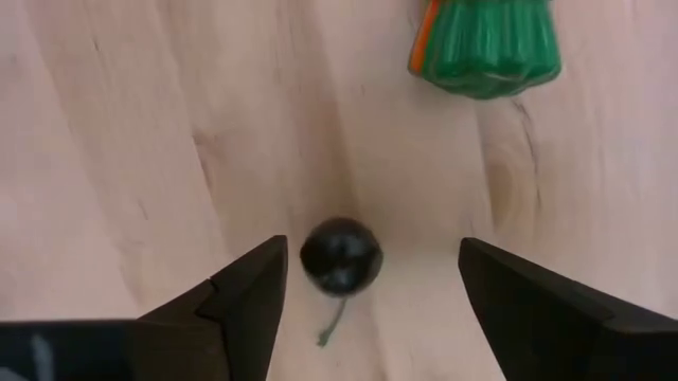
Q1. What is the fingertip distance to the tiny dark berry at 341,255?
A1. 1.0 centimetres

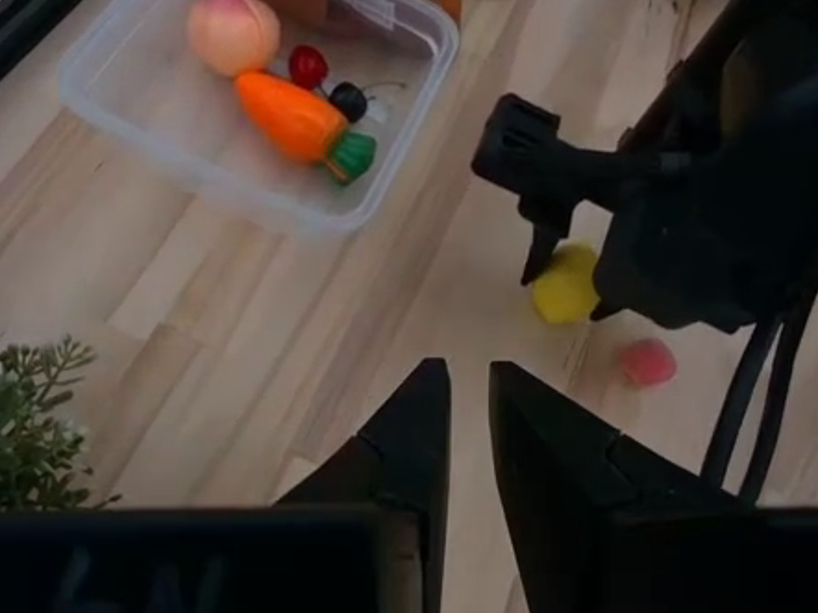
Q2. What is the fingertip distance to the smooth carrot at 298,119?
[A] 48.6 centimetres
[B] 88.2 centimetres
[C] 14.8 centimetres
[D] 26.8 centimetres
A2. D

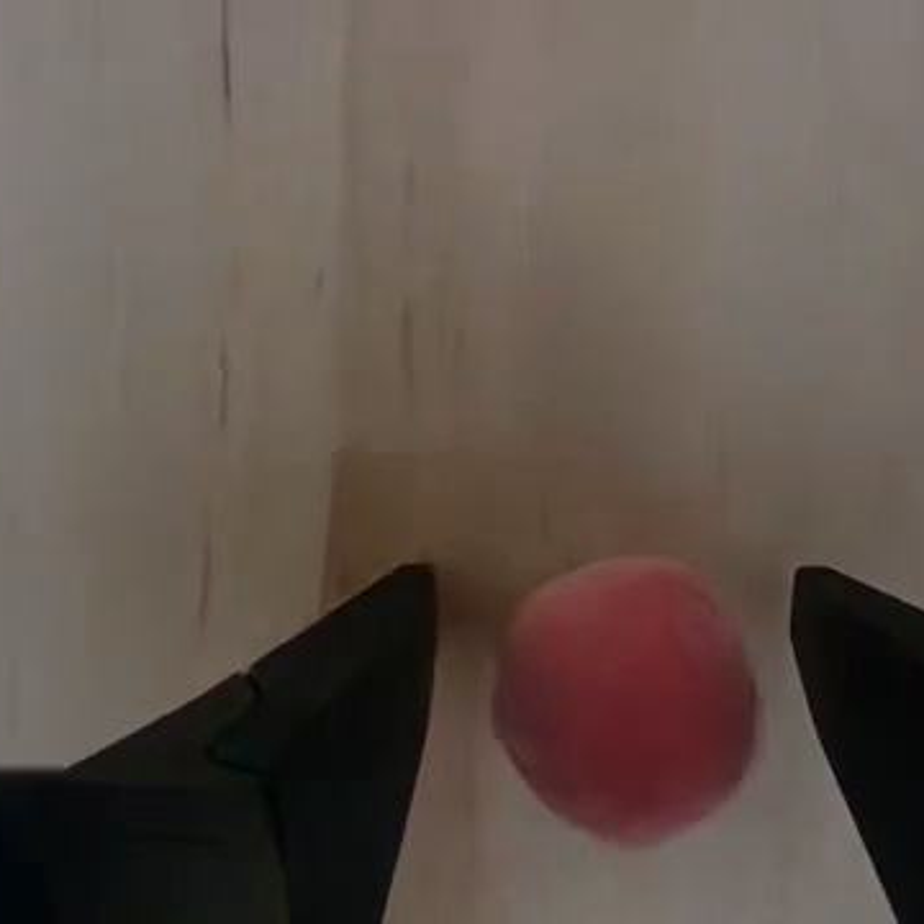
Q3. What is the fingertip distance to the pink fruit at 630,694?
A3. 2.0 centimetres

